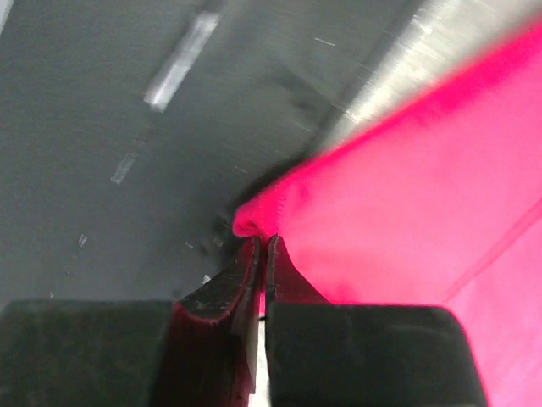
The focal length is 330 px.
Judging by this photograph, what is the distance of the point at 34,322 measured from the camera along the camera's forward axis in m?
0.033

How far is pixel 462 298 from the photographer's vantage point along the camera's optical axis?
0.184 meters

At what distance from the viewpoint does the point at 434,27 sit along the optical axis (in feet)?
0.442

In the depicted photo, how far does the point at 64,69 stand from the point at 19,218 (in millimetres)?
69

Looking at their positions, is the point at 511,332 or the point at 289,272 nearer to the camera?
the point at 289,272

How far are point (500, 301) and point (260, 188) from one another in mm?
154

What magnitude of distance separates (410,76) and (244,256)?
0.334 feet

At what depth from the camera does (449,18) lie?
134 mm

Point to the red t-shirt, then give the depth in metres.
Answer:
[406, 195], 0.158 metres

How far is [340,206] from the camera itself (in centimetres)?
15.5

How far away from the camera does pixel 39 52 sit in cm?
12.3

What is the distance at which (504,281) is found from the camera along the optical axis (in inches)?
7.22

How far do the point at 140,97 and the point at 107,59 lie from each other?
0.017 meters

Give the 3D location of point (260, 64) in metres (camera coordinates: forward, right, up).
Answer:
(0.131, -0.007, 0.054)

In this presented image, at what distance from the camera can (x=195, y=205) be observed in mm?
150

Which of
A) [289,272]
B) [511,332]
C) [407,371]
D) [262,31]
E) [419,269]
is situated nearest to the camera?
[407,371]

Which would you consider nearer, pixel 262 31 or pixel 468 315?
pixel 262 31

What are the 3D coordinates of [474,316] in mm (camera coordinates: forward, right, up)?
(190, 114, -66)
